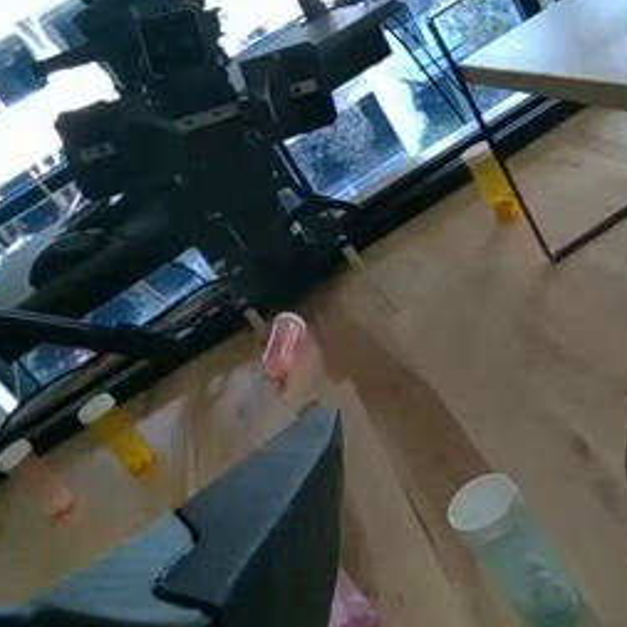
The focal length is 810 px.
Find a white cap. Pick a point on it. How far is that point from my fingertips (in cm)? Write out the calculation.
Where the fingertips would meet: pixel (502, 438), depth ≈ 10.9 cm
White cap: pixel (486, 499), depth ≈ 28.6 cm
Forward = object depth - fingertip depth = 28.6 - 10.9 = 17.7 cm
Right of the fingertips ≈ 1.2 cm
Down from the fingertips ≈ 5.2 cm
Straight-line distance = √(forward² + right² + down²) = √(17.7² + 1.2² + 5.2²) = 18.5 cm
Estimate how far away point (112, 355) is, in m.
0.785
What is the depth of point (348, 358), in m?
0.586
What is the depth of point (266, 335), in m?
0.706
